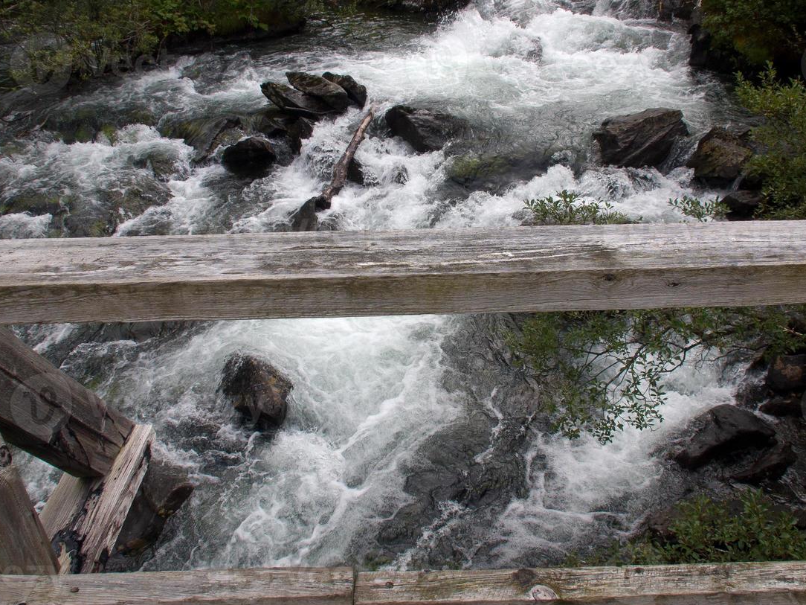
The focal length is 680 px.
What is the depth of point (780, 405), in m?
5.383
